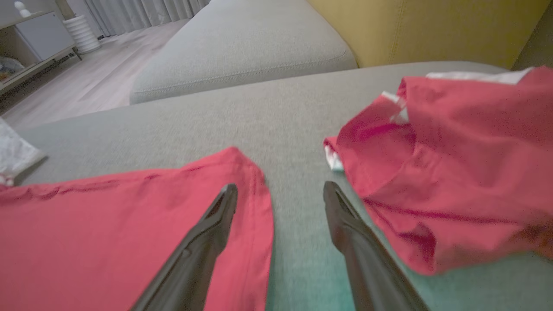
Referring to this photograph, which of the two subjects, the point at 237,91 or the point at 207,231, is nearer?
the point at 207,231

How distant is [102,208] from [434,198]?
231 mm

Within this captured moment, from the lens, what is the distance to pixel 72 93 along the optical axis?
158.5cm

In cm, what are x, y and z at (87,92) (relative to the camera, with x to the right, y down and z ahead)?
(-140.5, -59.7, 152.4)

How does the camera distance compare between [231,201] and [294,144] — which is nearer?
[231,201]

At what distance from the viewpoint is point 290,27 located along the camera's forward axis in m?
0.556

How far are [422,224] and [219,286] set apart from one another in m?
0.112

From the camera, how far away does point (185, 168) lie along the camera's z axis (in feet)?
0.558

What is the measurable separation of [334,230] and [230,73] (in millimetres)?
458

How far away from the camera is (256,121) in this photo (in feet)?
0.740

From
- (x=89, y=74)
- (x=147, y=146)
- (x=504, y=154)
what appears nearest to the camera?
(x=504, y=154)

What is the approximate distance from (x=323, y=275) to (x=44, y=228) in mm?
211

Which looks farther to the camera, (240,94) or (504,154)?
(240,94)

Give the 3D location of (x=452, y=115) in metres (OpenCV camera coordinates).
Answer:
(0.109, -0.036, 0.129)

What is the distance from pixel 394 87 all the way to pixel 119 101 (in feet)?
5.195

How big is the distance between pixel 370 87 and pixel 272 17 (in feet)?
1.833

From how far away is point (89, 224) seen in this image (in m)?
0.154

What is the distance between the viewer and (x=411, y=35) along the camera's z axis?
1.234ft

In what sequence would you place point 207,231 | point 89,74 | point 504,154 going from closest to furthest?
point 207,231 < point 504,154 < point 89,74

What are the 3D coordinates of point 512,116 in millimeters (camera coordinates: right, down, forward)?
(146, -35, 125)

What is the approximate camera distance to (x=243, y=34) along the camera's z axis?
1.800ft

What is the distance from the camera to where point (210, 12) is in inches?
34.78

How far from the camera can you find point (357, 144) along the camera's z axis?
0.160 m
